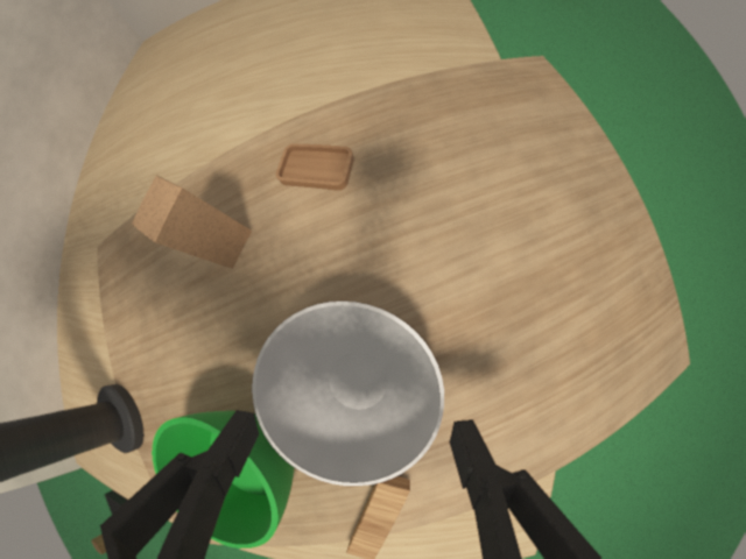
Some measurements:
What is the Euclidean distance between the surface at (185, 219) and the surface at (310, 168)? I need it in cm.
roughly 12.7 cm
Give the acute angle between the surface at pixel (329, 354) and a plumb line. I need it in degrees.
roughly 54°
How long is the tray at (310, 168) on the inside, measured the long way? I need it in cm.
roughly 6.2 cm
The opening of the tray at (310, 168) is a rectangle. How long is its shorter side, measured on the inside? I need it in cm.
roughly 3.5 cm
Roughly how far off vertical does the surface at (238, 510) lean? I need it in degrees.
roughly 12°
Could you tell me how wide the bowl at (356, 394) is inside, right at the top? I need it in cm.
roughly 11.8 cm
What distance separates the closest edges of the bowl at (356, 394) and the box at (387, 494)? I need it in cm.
roughly 3.3 cm
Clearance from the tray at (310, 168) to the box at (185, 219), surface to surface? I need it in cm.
roughly 5.3 cm
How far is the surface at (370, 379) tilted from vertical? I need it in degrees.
roughly 90°
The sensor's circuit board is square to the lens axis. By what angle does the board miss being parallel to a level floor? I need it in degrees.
roughly 10°
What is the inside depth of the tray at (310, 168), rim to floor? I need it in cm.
roughly 0.8 cm
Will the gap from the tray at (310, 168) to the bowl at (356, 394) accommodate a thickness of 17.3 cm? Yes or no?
no
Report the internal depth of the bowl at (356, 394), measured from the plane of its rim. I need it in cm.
roughly 6.1 cm
